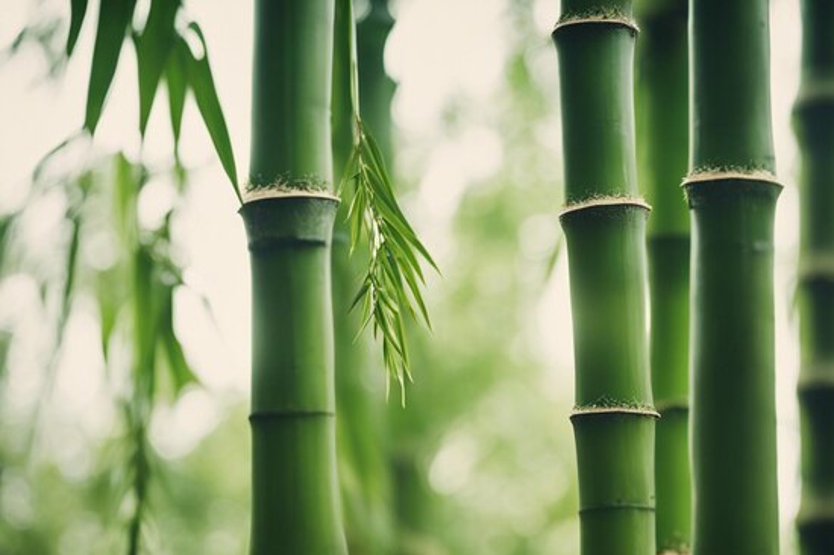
The picture puts the hanging leaf cluster at x=384, y=255 at a depth of 1.57 m.
Measured from the camera, the bamboo node ring at x=605, y=203 is 1.56 m away.
The nearer to the camera, of pixel x=608, y=172 and pixel x=670, y=32, is pixel x=608, y=172.
Measured point to point, the hanging leaf cluster at x=384, y=255 and the bamboo node ring at x=605, y=203 are 0.19 m apart.
Seen from the camera, pixel x=822, y=131 lies at a depth of 2.01 m.
The camera sees pixel x=751, y=482 at a depth of 1.51 m.
